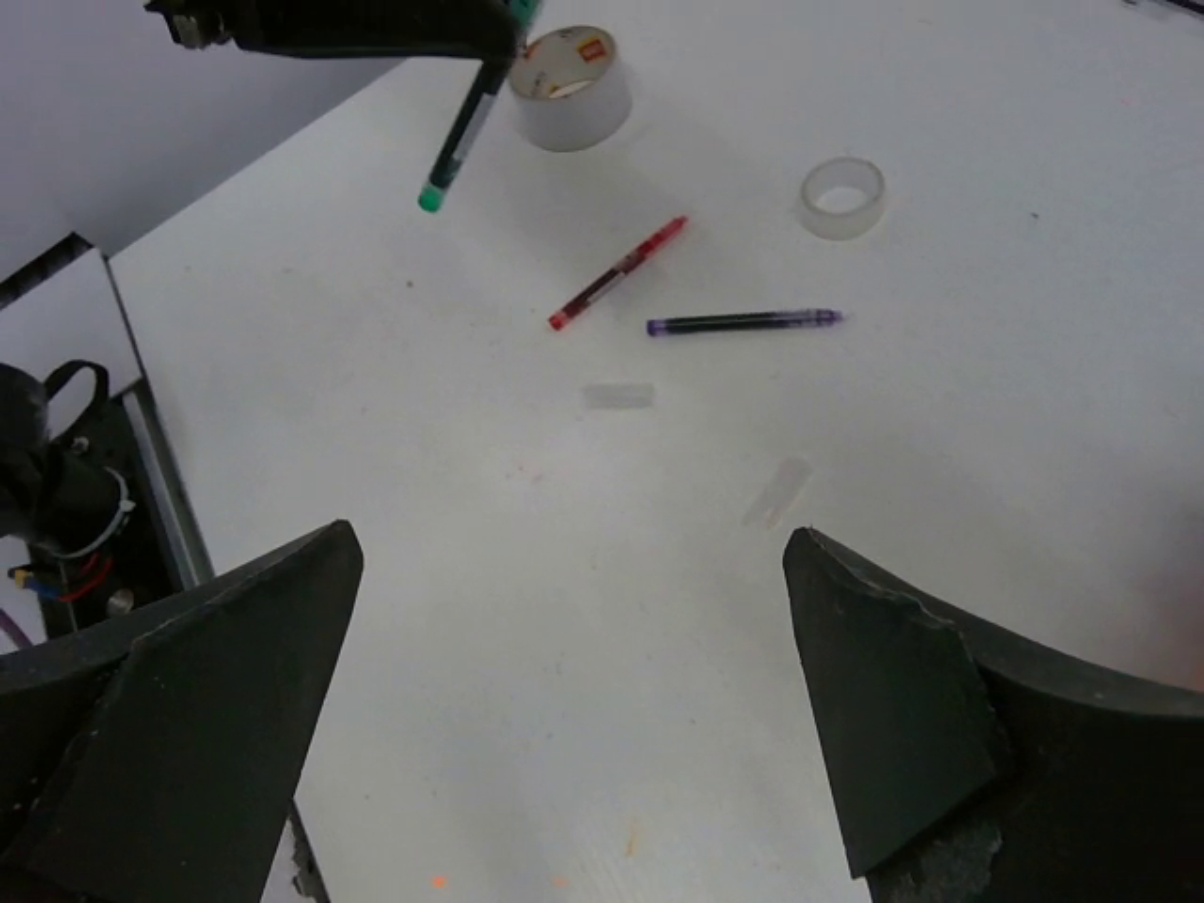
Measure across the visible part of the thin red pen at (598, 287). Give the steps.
Real span ≈ 11.5 cm
Opposite edges: (551, 326), (685, 219)
Apparent span = √((685 - 551)² + (326 - 219)²) = 171 px
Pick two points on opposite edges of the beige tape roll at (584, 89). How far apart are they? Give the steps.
Real span ≈ 7.9 cm
Opposite edges: (518, 104), (623, 74)
Apparent span = √((623 - 518)² + (104 - 74)²) = 109 px
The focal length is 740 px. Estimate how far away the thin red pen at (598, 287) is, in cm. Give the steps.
Distance from the camera = focal length × real span / apparent span = 740 × 11.5 / 171 = 49.8 cm
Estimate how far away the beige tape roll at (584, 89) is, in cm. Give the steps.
Distance from the camera = focal length × real span / apparent span = 740 × 7.9 / 109 = 53.6 cm
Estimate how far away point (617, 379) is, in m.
0.453
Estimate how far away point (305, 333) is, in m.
0.543
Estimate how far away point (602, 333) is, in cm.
47.0
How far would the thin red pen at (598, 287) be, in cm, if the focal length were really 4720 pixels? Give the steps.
Distance from the camera = focal length × real span / apparent span = 4720 × 11.5 / 171 = 317.4 cm
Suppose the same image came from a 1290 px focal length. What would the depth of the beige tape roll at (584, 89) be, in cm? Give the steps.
Distance from the camera = focal length × real span / apparent span = 1290 × 7.9 / 109 = 93.5 cm
